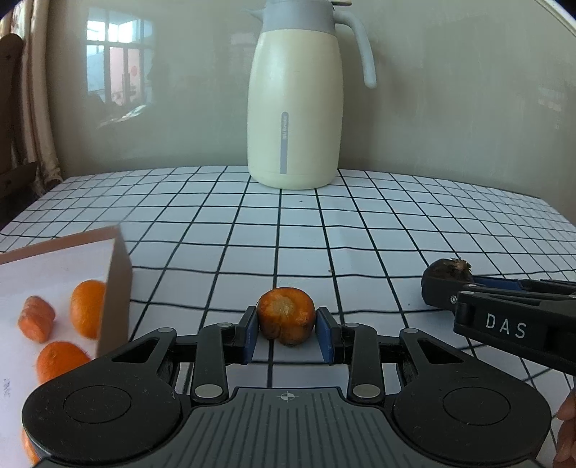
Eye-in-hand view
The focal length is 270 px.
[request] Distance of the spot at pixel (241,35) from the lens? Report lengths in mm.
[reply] Depth: 339 millimeters.
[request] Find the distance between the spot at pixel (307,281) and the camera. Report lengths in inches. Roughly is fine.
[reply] It's 8 inches away.
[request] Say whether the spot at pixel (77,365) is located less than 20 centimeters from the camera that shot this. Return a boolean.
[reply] True
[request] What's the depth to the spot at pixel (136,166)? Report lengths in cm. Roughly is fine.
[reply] That's 46 centimeters.
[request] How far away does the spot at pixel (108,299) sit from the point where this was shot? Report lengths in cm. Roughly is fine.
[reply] Looks like 13 centimeters.
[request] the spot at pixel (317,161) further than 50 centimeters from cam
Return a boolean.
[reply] False
